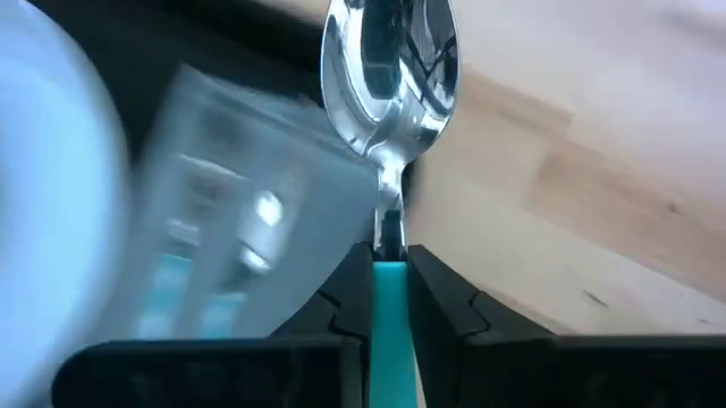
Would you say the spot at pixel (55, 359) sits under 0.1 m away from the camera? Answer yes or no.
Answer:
No
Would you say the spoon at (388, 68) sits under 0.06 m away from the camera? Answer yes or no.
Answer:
No
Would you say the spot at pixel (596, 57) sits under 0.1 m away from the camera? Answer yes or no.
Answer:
No
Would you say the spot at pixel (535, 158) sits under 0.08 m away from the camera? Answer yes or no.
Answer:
No
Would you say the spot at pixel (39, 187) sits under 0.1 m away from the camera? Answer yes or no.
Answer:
No
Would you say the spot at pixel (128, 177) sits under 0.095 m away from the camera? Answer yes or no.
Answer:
No
